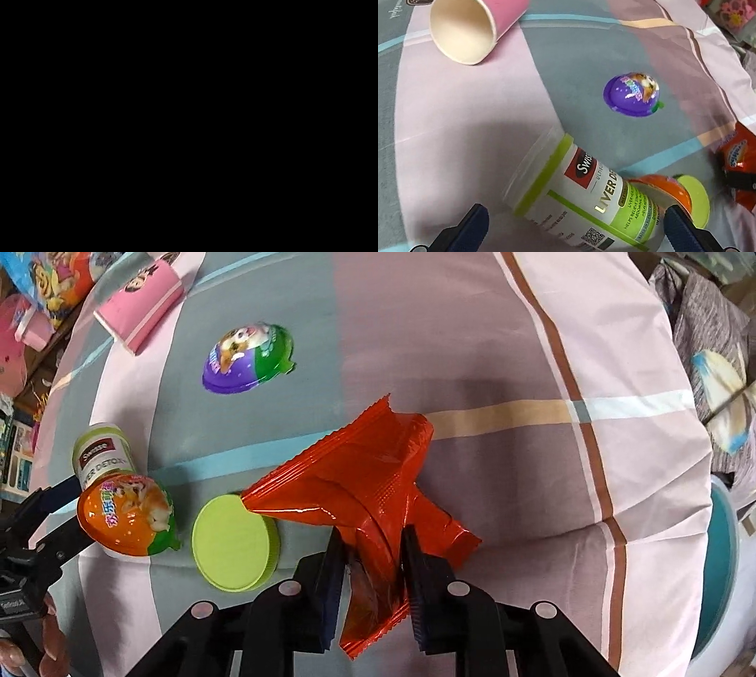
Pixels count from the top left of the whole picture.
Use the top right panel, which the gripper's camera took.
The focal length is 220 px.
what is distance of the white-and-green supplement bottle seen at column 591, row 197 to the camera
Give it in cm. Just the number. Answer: 10.2
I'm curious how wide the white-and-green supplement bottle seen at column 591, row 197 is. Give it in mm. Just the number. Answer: 45
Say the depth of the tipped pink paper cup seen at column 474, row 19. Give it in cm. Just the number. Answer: 16.4
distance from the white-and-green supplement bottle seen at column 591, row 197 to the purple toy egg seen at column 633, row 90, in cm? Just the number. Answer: 12.6
